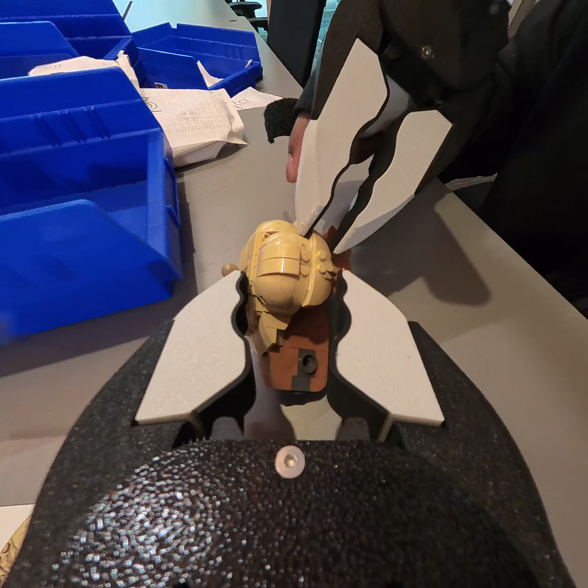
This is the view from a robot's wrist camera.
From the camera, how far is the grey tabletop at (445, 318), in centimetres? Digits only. 19.1
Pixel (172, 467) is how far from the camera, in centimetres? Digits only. 4.8
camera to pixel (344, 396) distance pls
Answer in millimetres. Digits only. 69
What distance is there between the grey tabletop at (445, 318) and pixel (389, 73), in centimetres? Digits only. 16.4
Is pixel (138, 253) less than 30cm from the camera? yep
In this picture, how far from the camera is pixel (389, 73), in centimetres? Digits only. 13.5
